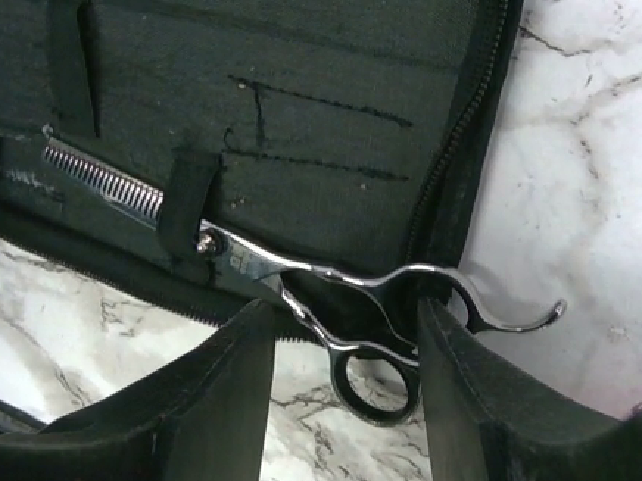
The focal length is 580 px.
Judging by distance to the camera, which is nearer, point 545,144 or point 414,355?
point 545,144

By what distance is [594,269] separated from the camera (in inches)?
5.38

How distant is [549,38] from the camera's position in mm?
127

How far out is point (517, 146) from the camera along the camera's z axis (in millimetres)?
137

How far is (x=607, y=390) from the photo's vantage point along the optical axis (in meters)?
0.14

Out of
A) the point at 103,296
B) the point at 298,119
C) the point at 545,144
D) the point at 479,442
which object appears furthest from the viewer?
the point at 103,296

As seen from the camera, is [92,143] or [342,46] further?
[92,143]

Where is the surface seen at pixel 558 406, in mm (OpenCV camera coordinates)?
(32, 22, 74)

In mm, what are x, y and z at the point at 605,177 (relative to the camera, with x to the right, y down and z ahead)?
(66, -15, 129)

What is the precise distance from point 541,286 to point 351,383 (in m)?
0.07

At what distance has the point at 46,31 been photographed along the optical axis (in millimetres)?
183

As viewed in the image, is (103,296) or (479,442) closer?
(479,442)

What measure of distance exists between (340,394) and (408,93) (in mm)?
89

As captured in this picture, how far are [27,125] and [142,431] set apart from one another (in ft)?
0.53

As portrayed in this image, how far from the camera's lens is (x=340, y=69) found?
146mm

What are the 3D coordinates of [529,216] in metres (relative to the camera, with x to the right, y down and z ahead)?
(0.052, -0.006, 0.140)

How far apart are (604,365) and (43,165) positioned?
18.5 cm

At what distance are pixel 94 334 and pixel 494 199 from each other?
161 mm

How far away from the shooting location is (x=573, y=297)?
141 millimetres

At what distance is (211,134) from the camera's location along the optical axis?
167 mm

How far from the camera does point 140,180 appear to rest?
0.18 m

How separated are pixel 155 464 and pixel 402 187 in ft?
0.33

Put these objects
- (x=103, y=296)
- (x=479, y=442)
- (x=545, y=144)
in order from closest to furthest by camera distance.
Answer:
(x=479, y=442), (x=545, y=144), (x=103, y=296)
